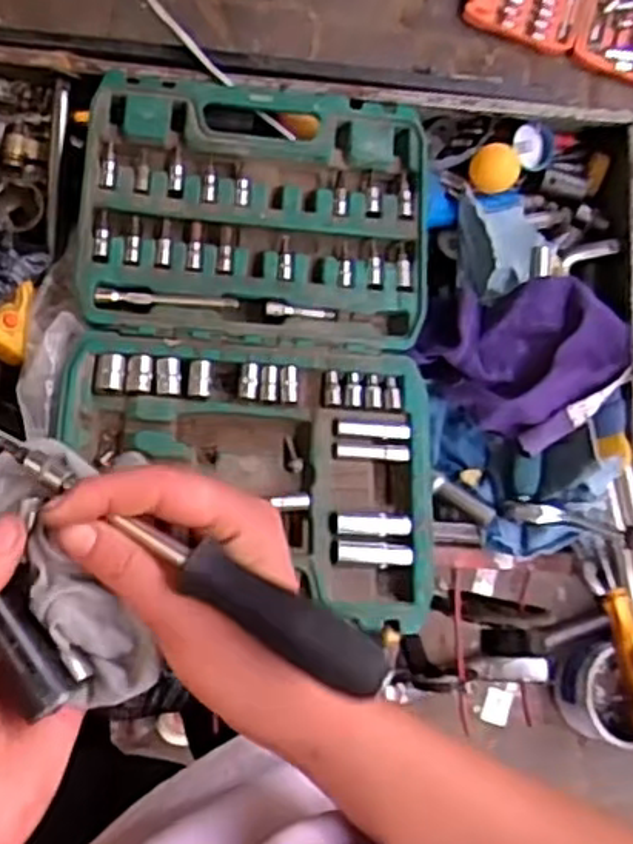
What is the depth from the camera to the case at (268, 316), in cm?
62.4
